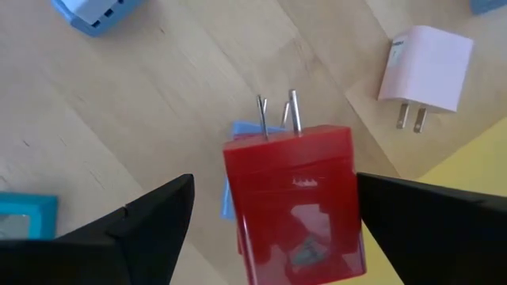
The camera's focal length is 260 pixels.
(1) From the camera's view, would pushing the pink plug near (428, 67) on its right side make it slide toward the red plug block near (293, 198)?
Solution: yes
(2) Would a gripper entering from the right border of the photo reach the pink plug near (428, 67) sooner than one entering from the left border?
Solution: yes
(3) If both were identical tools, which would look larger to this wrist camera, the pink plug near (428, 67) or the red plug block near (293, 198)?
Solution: the red plug block
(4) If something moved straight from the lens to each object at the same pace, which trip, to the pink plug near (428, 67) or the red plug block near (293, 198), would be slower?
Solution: the pink plug
